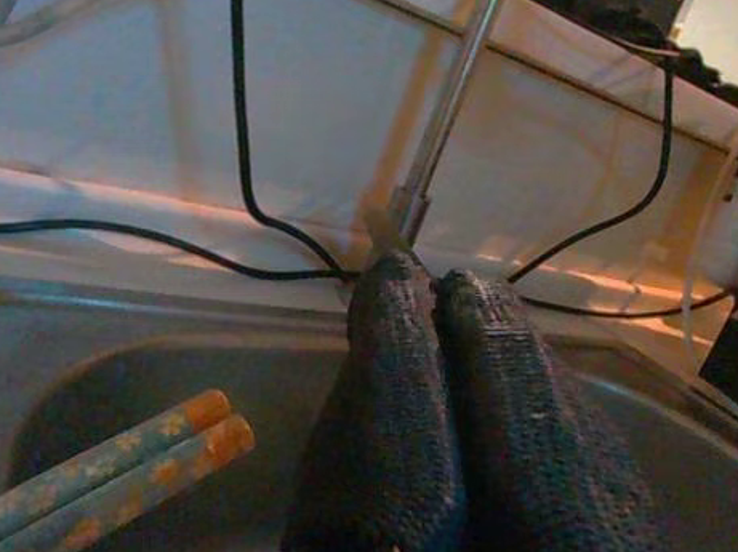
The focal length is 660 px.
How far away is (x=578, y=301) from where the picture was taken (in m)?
0.648

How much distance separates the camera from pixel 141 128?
1.304 ft

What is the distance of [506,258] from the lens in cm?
59.6

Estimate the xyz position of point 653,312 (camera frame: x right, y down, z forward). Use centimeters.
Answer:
(30.5, 4.0, 68.6)

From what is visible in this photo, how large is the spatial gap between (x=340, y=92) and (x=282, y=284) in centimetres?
13.8

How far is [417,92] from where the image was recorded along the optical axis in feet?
1.508

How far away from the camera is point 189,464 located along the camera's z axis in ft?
0.378

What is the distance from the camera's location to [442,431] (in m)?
0.064

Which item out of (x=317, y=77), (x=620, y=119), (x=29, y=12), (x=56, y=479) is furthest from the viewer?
(x=620, y=119)

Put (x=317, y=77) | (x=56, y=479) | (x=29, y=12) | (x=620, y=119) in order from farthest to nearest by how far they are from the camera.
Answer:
(x=620, y=119)
(x=317, y=77)
(x=29, y=12)
(x=56, y=479)

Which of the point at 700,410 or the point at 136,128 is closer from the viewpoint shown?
the point at 136,128

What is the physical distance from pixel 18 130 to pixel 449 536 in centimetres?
38.9

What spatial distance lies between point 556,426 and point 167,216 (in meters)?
0.395

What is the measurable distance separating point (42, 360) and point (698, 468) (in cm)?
45.0

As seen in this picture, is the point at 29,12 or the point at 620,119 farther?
the point at 620,119

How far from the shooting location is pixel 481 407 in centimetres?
6.7

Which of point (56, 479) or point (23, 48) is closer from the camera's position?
point (56, 479)

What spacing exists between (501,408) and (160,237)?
1.270ft

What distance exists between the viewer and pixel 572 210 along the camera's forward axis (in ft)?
1.973

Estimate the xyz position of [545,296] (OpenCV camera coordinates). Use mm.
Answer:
(172, 21, 629)

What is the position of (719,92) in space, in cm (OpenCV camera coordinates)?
(33.1, -17.4, 59.6)

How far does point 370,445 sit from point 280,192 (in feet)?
1.343

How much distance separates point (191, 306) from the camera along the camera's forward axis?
37.5 centimetres
